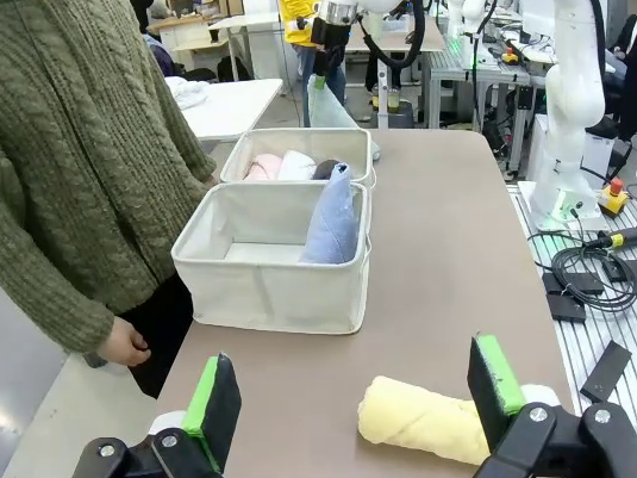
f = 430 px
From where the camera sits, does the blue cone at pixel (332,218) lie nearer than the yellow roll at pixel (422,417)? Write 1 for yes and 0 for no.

0

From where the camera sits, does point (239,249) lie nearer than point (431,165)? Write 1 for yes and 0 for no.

1

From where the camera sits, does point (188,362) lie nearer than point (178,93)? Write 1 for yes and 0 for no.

1

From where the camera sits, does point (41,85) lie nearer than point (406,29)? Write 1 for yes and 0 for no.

1

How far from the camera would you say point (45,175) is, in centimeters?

The camera is 50.4 cm from point (45,175).

